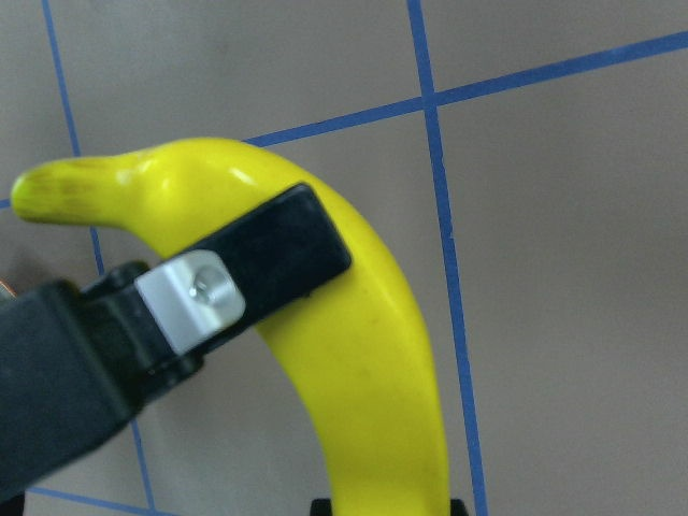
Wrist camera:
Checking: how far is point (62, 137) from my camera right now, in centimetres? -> It's about 56 cm away.
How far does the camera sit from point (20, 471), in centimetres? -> About 10 cm.
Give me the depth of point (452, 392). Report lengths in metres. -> It's about 0.41 m away.
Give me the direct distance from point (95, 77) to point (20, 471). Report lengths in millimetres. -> Just about 517 mm.
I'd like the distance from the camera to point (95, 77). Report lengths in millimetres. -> The camera is 520 mm from point (95, 77).
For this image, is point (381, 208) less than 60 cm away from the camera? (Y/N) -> Y.
